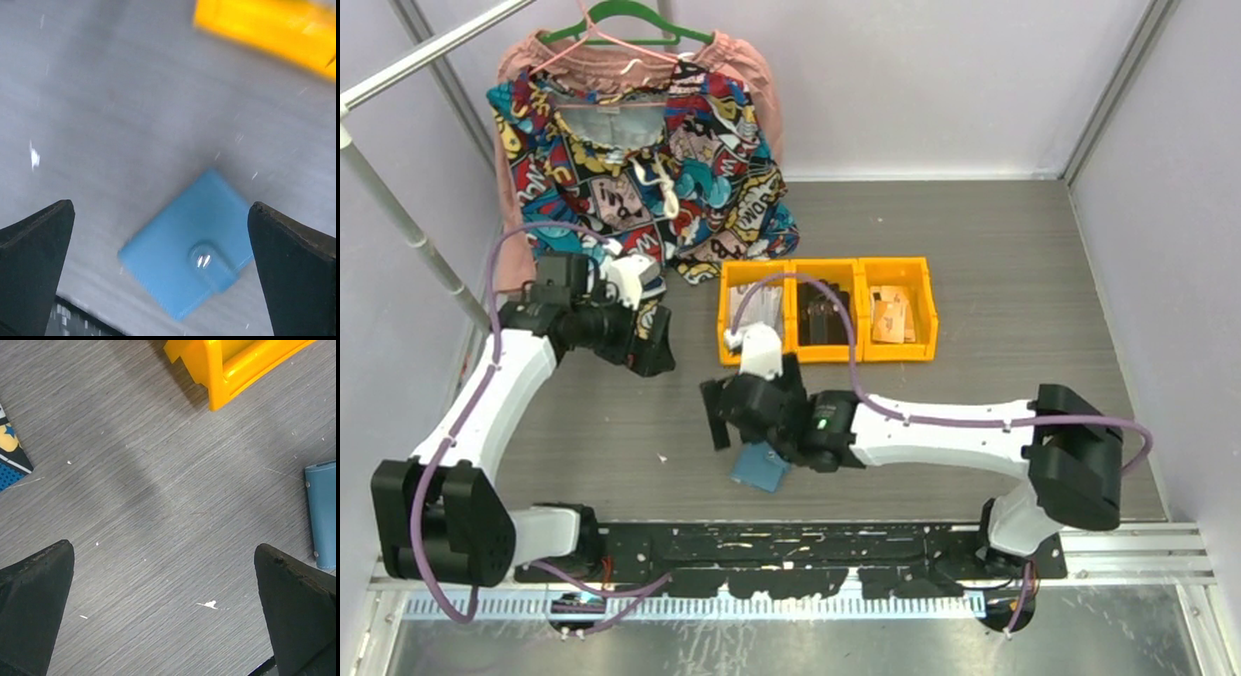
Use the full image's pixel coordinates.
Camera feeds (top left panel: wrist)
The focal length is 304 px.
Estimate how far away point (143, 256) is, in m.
0.242
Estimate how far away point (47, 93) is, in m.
0.277
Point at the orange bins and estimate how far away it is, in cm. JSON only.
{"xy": [319, 42], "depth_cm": 20.3}
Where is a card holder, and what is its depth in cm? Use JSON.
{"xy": [189, 245], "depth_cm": 23.5}
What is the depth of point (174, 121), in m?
0.259
